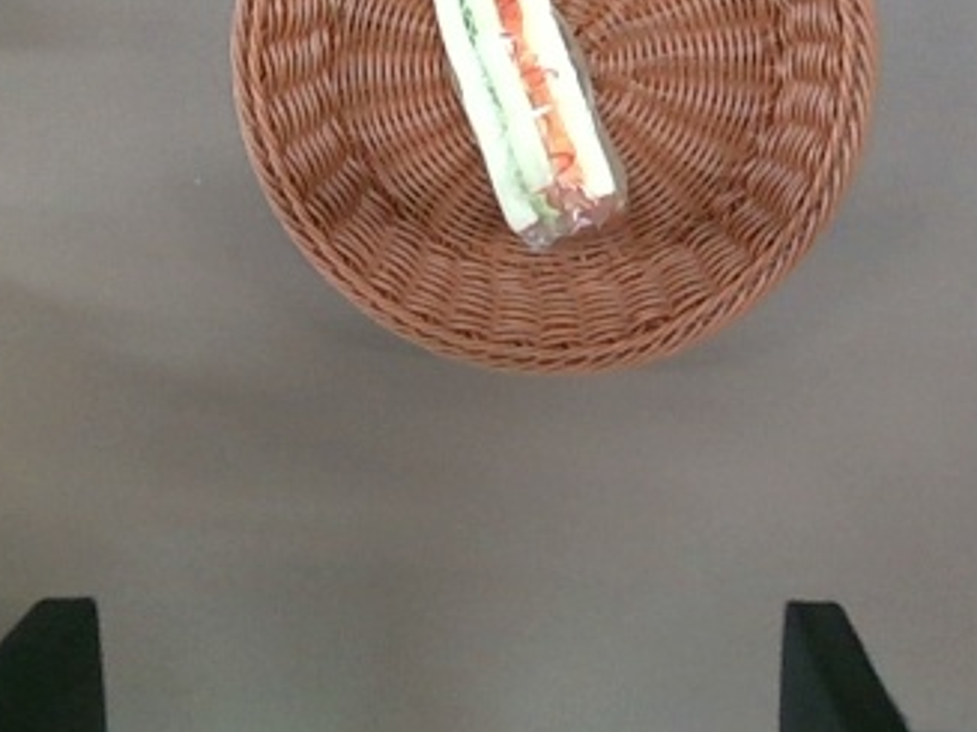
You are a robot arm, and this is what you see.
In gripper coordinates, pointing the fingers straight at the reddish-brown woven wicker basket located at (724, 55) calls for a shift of 10.6 centimetres to the right and 7.8 centimetres up.
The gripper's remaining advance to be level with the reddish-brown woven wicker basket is 42.1 centimetres.
